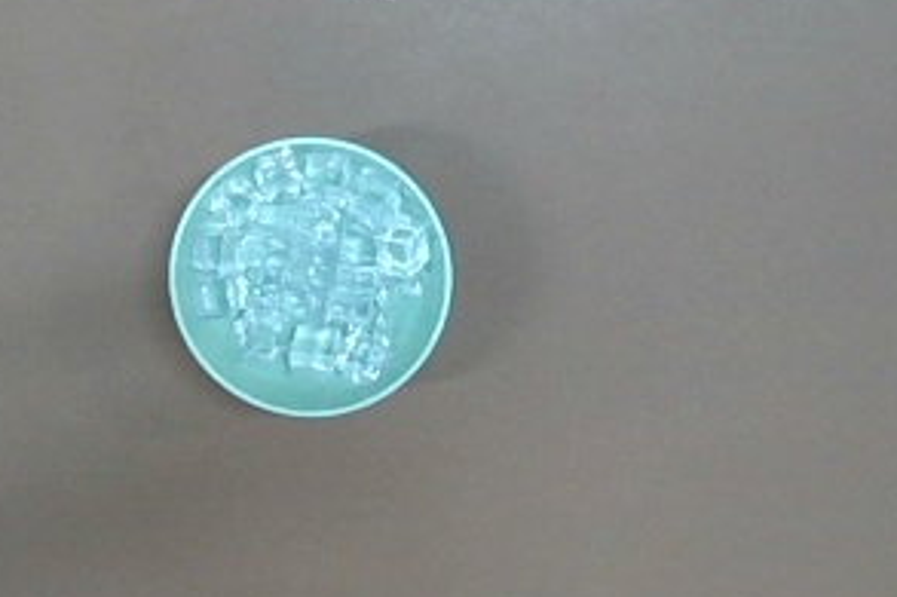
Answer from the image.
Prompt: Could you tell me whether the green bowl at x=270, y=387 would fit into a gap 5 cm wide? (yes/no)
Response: no

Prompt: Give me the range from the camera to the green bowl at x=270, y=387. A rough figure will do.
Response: It's about 58 cm away.

